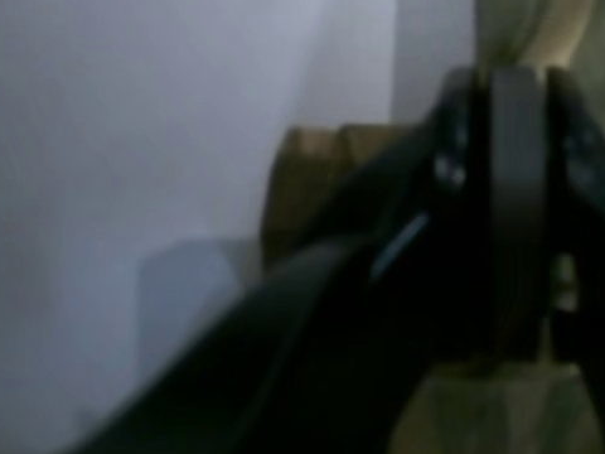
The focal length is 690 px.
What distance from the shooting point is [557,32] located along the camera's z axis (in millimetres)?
132

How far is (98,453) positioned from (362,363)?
0.030 metres

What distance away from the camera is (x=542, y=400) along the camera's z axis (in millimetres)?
141

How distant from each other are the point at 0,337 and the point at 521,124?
158mm

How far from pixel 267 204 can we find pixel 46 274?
65 mm

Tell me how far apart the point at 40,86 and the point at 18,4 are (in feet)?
0.073

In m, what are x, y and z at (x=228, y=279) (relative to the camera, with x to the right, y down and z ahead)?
(-0.016, 0.012, 0.180)

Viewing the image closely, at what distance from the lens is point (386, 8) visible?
159 mm

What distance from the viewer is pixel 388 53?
159mm

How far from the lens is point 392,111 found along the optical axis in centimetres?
16.0

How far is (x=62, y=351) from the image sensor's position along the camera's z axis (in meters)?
0.200

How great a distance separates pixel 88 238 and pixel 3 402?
4.9cm

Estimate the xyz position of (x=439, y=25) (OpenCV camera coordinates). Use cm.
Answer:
(3.1, -4.6, 15.3)

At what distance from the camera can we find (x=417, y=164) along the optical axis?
0.311 ft

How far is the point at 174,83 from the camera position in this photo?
0.182 m

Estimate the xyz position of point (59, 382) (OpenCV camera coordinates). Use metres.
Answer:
(-0.057, 0.038, 0.201)

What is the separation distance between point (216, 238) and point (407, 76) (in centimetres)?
6.2

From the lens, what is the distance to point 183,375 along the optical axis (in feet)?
0.225
